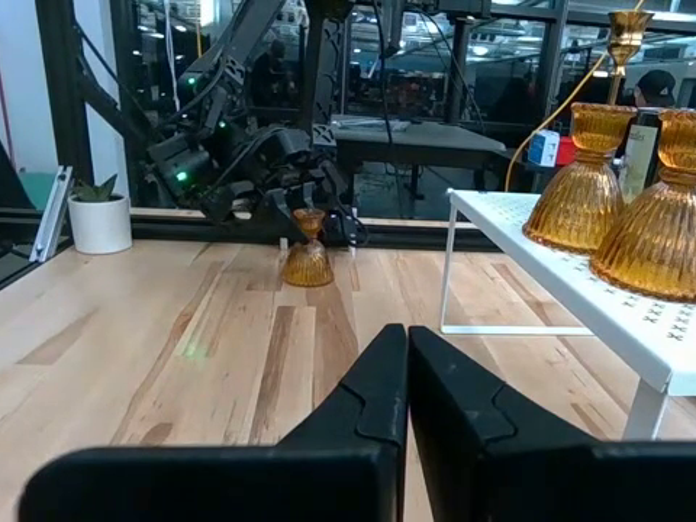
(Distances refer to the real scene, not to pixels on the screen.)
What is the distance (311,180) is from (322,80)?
15.0 centimetres

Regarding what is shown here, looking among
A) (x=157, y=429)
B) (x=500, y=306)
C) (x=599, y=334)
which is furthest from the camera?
(x=500, y=306)

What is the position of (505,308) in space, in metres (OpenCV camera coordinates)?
(0.192, 0.057, 0.567)

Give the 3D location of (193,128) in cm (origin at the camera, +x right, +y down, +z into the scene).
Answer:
(-18.7, -16.1, 58.2)

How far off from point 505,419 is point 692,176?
0.234 m

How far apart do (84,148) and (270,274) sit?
0.342m

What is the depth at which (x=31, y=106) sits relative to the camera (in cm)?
338.5

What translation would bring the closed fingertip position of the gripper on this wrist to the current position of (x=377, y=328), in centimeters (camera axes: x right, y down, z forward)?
(1.7, 5.4, 40.1)

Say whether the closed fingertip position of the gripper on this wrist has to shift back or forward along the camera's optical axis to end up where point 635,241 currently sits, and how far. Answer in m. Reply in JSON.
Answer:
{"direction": "forward", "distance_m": 0.128}

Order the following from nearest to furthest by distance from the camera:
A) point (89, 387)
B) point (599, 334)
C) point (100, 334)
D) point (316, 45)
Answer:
1. point (599, 334)
2. point (89, 387)
3. point (100, 334)
4. point (316, 45)

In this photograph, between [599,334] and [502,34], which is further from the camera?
[502,34]

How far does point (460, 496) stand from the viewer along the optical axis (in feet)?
0.217

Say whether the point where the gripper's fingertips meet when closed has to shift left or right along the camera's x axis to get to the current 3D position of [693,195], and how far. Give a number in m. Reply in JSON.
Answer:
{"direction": "right", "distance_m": 0.159}

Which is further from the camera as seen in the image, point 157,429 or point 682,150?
point 157,429

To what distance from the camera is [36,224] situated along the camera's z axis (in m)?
0.728

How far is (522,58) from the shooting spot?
2994 millimetres

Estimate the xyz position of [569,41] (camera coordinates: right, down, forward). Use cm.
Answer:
(143.1, -142.3, 297.1)

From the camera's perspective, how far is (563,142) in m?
2.283

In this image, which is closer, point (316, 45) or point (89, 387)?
point (89, 387)

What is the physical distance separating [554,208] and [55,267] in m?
0.610

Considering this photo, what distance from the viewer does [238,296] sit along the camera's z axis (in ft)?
1.860

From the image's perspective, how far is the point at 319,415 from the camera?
6.6 cm

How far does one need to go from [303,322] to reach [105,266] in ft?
1.001

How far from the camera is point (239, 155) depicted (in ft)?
1.907

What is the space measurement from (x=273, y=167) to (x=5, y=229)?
0.455m

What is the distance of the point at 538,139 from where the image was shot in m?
2.341

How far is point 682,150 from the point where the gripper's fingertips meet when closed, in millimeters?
203
